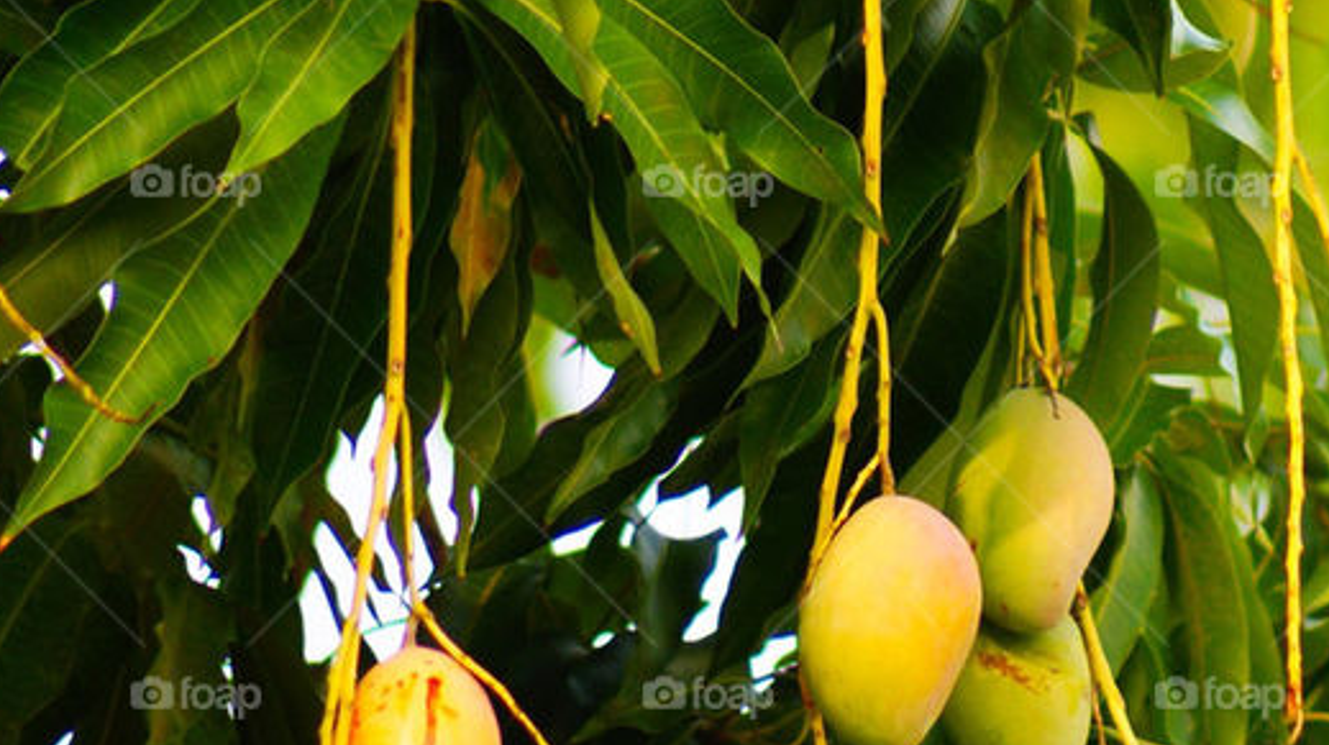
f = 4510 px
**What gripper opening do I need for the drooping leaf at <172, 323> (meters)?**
0.05

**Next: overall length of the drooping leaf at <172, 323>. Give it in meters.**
0.20

